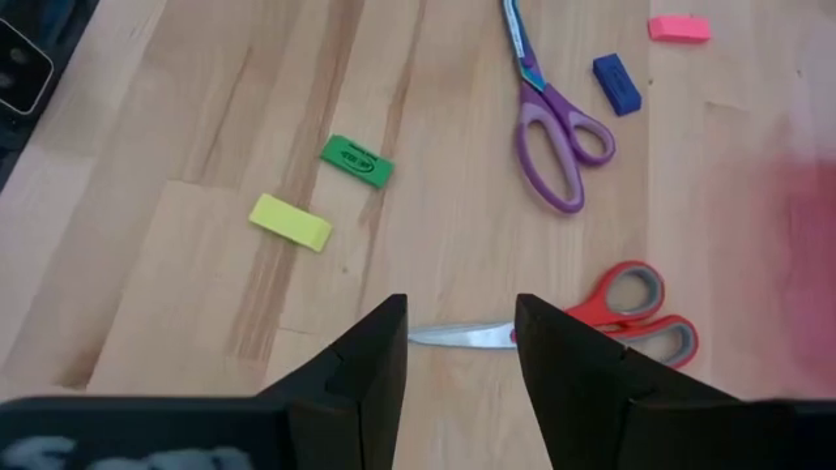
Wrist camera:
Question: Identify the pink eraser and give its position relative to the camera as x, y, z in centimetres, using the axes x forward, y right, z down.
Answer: 34.6, 20.9, -17.4

